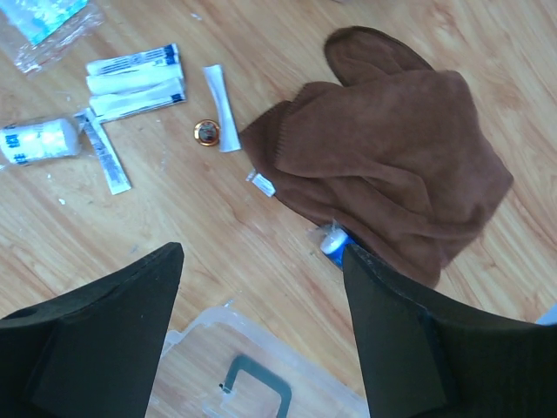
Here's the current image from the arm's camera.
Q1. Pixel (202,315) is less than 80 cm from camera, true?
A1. Yes.

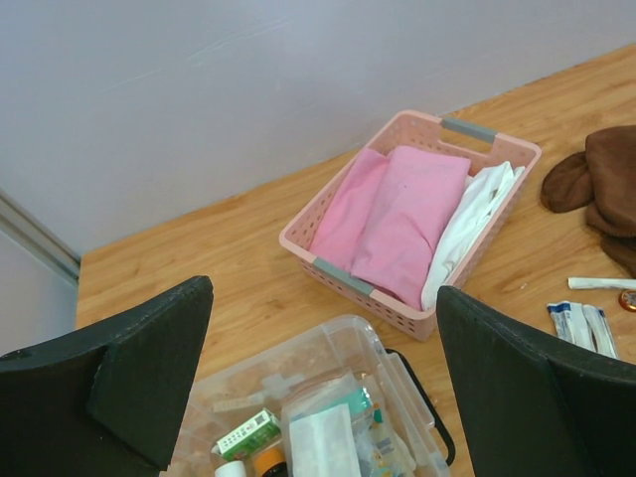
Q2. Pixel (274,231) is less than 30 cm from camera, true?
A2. No.

